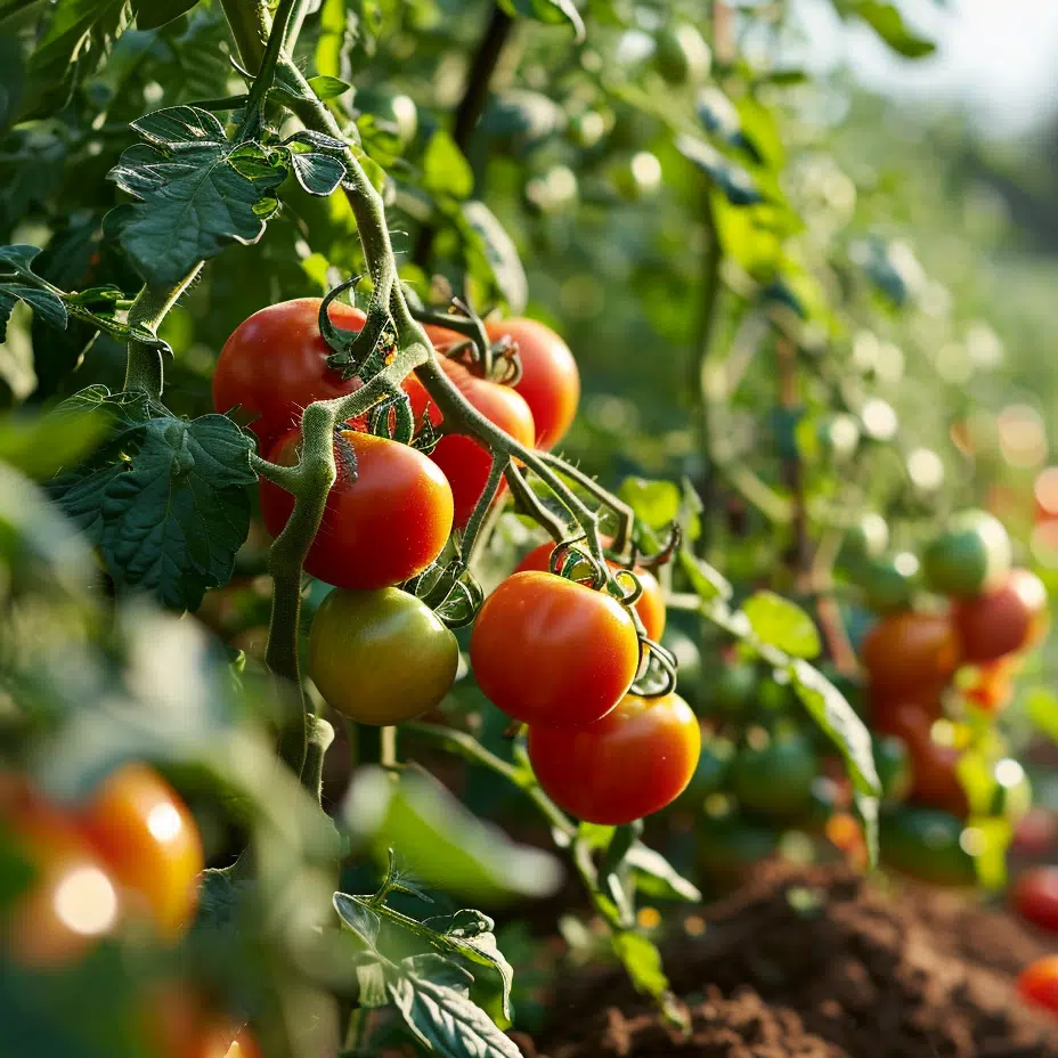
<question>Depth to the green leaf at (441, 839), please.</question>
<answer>17.4 inches</answer>
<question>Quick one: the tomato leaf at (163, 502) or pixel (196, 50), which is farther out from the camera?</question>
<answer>Pixel (196, 50)</answer>
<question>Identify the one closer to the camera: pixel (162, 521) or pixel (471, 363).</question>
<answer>Pixel (162, 521)</answer>
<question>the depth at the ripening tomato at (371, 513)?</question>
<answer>23.4 inches</answer>
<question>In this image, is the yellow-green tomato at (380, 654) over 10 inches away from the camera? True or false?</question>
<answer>True</answer>
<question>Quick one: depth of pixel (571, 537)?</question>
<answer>25.7 inches</answer>
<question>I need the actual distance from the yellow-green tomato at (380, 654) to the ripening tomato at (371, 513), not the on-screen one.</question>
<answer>2.0 inches</answer>
